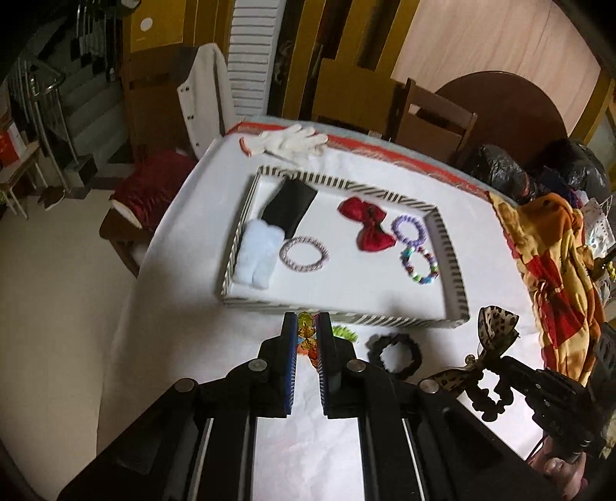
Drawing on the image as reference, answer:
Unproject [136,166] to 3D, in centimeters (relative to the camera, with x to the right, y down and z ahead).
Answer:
(-77.7, -41.5, 79.4)

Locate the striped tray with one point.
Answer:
(456,286)

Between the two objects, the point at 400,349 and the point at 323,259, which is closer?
the point at 400,349

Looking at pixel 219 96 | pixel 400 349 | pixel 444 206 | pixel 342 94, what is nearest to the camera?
pixel 400 349

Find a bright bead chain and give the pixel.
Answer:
[306,332]

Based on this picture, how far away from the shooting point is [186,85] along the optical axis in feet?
2.06

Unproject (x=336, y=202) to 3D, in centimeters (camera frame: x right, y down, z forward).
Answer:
(4.7, -9.4, 38.8)

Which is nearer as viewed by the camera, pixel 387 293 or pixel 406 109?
pixel 387 293

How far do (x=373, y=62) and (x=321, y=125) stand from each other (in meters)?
0.56

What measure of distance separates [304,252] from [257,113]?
0.95 m

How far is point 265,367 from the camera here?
7.6cm

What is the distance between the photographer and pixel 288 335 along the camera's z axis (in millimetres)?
100

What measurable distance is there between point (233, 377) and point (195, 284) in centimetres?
22.5

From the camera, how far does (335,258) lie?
32.7 cm

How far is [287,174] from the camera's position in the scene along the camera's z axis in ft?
1.20

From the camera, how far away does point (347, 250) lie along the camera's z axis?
339 millimetres

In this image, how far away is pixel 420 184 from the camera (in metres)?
0.50

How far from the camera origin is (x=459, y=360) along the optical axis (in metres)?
0.28
